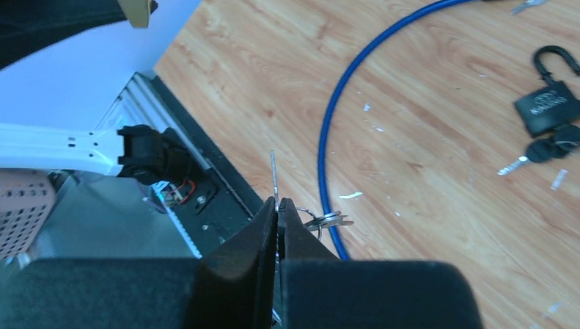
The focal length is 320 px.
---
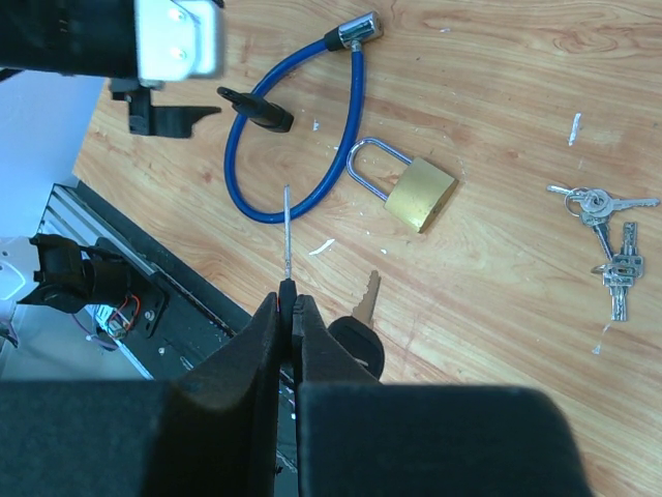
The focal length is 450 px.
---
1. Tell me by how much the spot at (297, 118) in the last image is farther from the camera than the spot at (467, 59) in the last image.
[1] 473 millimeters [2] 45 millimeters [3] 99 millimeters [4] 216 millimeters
3
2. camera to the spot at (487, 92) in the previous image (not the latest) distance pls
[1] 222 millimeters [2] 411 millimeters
2
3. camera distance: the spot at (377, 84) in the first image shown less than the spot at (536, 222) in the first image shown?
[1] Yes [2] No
2
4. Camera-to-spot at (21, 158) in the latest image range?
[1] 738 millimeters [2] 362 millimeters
1
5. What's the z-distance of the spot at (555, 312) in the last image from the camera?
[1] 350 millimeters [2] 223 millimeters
1
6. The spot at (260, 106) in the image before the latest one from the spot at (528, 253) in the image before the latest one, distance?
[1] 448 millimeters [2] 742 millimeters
1
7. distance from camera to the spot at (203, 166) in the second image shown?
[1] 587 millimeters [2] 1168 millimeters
1
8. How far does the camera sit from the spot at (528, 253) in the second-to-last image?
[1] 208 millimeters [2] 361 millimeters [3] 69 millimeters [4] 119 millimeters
2
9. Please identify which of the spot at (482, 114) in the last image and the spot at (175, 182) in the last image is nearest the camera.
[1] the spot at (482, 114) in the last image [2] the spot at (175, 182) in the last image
1
